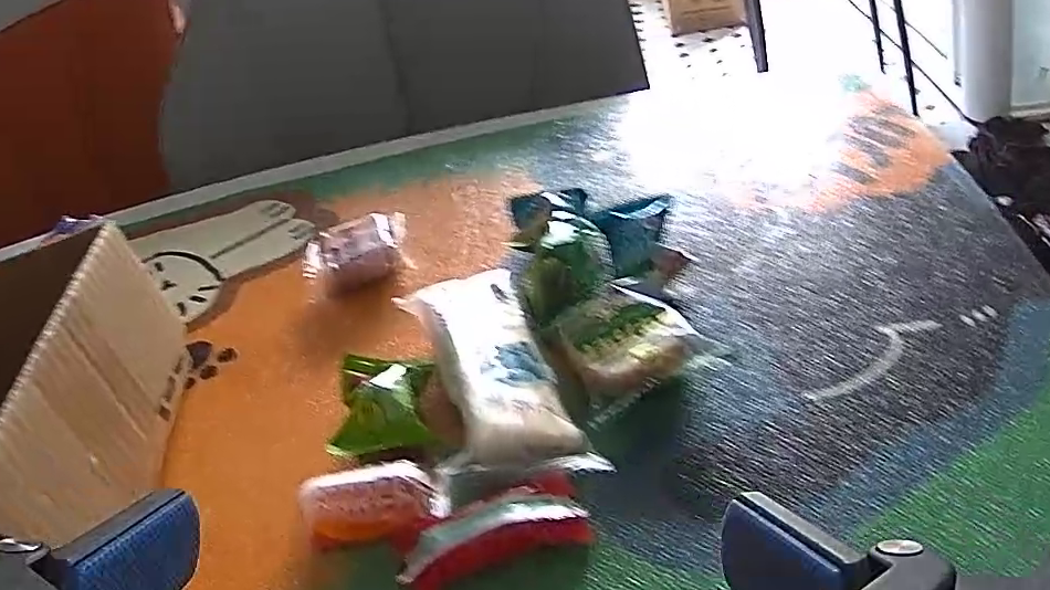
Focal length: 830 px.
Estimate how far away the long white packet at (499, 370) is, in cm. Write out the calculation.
Actual span ≈ 4.3 cm
Endpoints: (446, 391), (542, 355)
Span in the image = √((542 - 446)² + (391 - 355)²) = 103 px
Depth = focal length · actual span / span in the image = 830 · 4.3 / 103 = 34.7 cm
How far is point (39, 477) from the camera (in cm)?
27.3
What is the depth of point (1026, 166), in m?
1.404
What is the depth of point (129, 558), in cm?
10.3
